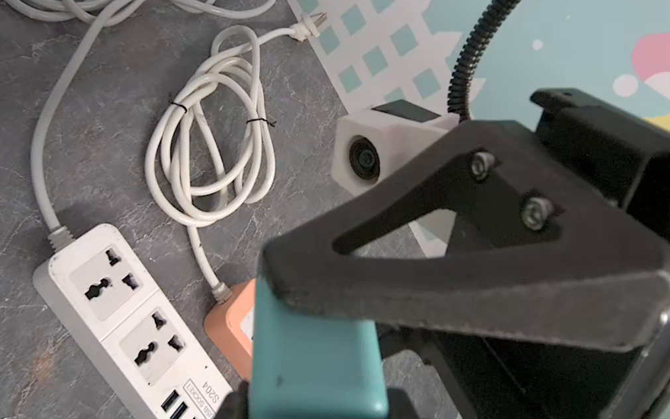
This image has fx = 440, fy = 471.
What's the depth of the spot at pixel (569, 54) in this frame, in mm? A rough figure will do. 482 millimeters
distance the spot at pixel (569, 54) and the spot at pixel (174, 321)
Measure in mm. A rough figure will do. 465 millimeters
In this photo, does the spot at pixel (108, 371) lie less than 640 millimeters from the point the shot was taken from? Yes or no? yes
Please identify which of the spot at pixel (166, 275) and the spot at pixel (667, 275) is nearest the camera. the spot at pixel (667, 275)
